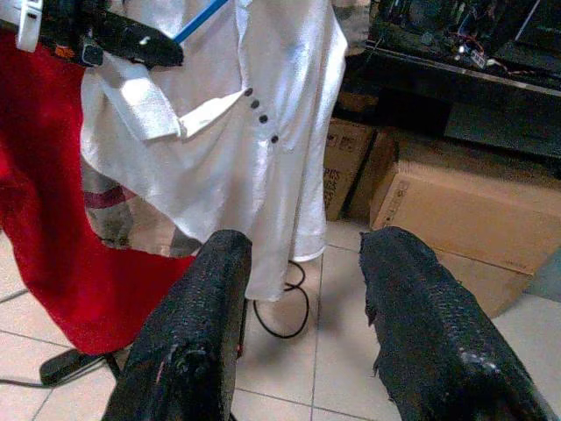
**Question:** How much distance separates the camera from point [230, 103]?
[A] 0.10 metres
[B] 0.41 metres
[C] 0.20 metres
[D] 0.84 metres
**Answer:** [B] 0.41 metres

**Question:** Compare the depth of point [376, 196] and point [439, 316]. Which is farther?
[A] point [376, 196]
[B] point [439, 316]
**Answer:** [A] point [376, 196]

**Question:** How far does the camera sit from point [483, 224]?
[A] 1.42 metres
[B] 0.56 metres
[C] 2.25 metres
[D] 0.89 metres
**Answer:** [D] 0.89 metres

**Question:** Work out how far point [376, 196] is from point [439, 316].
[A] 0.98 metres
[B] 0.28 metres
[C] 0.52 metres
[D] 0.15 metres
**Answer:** [A] 0.98 metres

